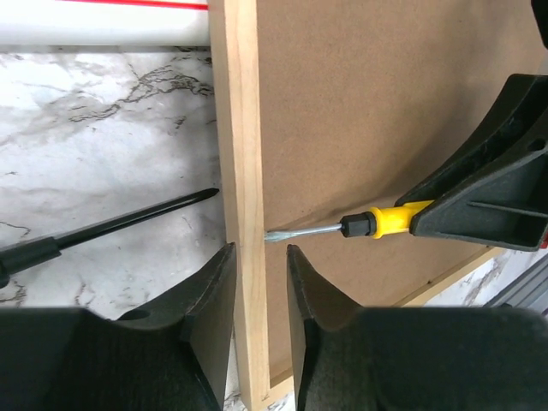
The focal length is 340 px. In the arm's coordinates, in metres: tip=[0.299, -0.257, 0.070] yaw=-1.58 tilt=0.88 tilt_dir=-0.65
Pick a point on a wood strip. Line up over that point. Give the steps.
Wood strip: at (233, 17)
Where the gripper would land: (228, 235)
Error right in the picture ≈ -0.006 m
Error up in the picture ≈ 0.097 m
Picture right, in the arm's axes = (cos(yaw), sin(yaw)) = (cos(-1.58), sin(-1.58)) = (-0.009, -1.000)
Picture up, in the arm's axes = (-sin(yaw), cos(yaw)) = (1.000, -0.009)
Move = error right · picture right + error up · picture up = -0.006 · (-0.009, -1.000) + 0.097 · (1.000, -0.009) = (0.097, 0.005) m
New position = tip + move = (0.299, -0.257) + (0.097, 0.005) = (0.396, -0.252) m
Distance to move = √(0.097² + 0.005²) = 0.097 m
Lined up to begin with (within 0.02 m)? 0.097 ≥ 0.02, so no
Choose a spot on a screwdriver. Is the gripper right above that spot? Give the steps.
Screwdriver: at (375, 223)
Where the gripper would land: (228, 235)
Error right in the picture ≈ 0.080 m
Error up in the picture ≈ 0.001 m
Picture right, in the arm's axes = (cos(yaw), sin(yaw)) = (cos(-1.58), sin(-1.58)) = (-0.009, -1.000)
Picture up, in the arm's axes = (-sin(yaw), cos(yaw)) = (1.000, -0.009)
Move = error right · picture right + error up · picture up = 0.080 · (-0.009, -1.000) + 0.001 · (1.000, -0.009) = (0.000, -0.080) m
New position = tip + move = (0.299, -0.257) + (0.000, -0.080) = (0.299, -0.337) m
Distance to move = √(0.000² + (-0.080)²) = 0.080 m
Lined up (within 0.02 m)? 0.080 ≥ 0.02, so no
